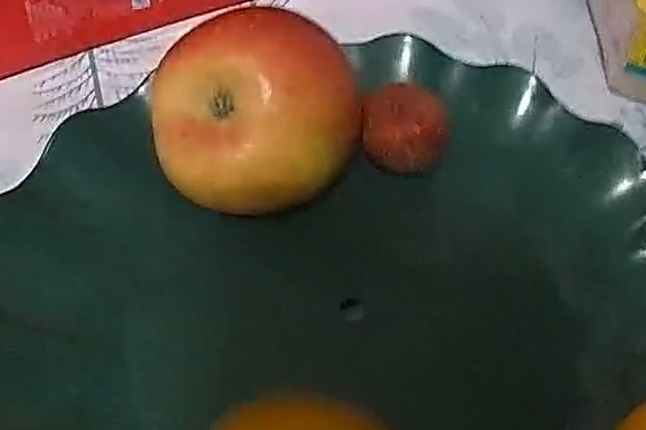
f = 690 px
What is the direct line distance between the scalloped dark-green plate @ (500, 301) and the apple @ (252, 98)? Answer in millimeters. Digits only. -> 101
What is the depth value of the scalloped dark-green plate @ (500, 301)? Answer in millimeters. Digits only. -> 213
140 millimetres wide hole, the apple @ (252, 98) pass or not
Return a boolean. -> True
